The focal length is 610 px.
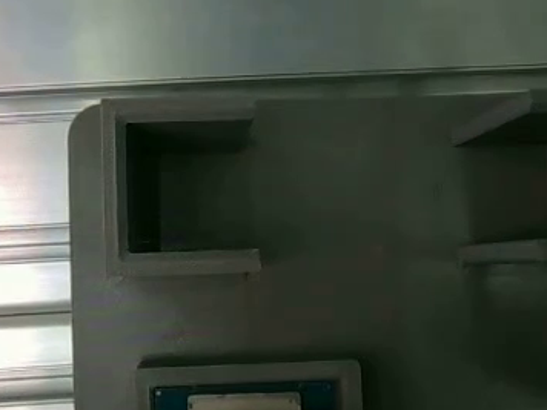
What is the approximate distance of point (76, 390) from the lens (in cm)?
15.8

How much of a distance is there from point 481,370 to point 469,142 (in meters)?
0.063

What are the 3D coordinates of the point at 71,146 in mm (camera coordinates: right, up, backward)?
(-56, 16, -166)

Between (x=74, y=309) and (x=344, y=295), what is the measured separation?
0.243 ft

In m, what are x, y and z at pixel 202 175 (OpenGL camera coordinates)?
(-0.020, 0.008, -0.168)

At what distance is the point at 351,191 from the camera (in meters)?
0.173

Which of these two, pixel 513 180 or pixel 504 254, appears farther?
pixel 513 180

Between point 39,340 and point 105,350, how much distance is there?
0.020 m

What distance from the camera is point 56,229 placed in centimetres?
16.7

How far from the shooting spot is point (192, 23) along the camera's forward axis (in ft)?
0.582

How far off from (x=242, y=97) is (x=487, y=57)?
74 mm

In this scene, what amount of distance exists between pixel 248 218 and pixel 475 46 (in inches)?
3.37

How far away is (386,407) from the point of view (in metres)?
0.169

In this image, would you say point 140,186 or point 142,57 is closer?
point 140,186

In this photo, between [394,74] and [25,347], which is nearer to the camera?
[25,347]

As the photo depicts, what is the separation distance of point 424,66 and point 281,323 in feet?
0.283

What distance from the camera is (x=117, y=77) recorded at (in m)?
0.173

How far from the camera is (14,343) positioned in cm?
16.3

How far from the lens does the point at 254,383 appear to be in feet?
0.504

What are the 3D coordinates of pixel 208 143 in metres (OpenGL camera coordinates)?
(-0.017, 0.016, -0.157)

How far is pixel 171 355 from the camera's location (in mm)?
162
